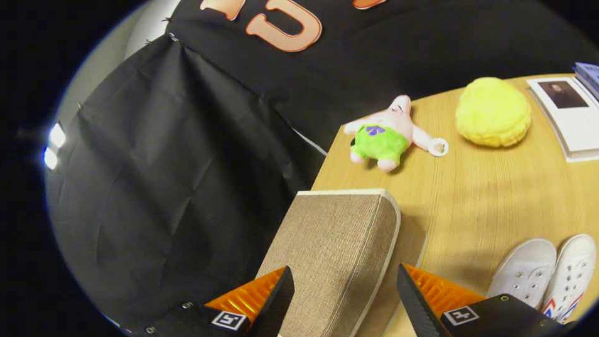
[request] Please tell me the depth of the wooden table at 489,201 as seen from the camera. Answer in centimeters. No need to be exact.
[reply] 24 centimeters
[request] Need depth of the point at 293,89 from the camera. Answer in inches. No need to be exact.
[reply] 37 inches
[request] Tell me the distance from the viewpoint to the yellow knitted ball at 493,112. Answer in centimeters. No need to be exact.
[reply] 24 centimeters
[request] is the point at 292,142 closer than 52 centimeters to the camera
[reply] nope
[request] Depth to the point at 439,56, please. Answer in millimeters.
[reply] 460 millimeters
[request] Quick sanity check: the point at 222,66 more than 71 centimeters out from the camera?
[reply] yep
